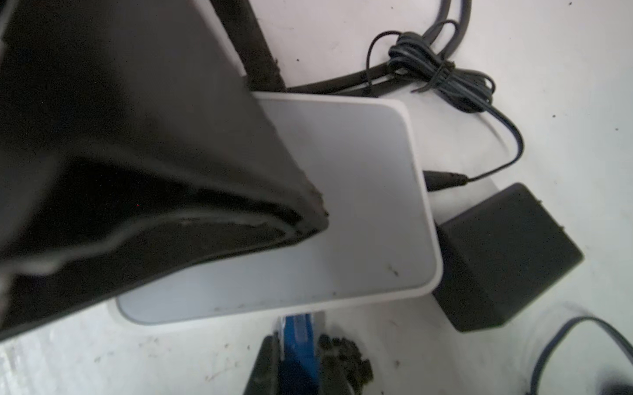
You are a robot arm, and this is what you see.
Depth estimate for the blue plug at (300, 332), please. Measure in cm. 9.3
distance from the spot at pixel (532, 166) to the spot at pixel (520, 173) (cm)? 1.1
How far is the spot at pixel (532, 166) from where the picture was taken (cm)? 17.1
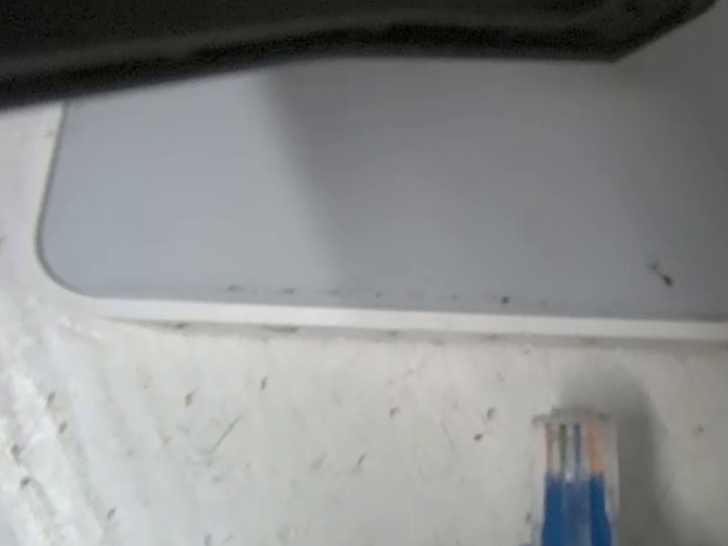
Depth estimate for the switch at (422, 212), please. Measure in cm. 9.8
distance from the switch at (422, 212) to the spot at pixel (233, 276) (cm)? 2.5
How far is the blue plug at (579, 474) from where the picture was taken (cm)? 9.5
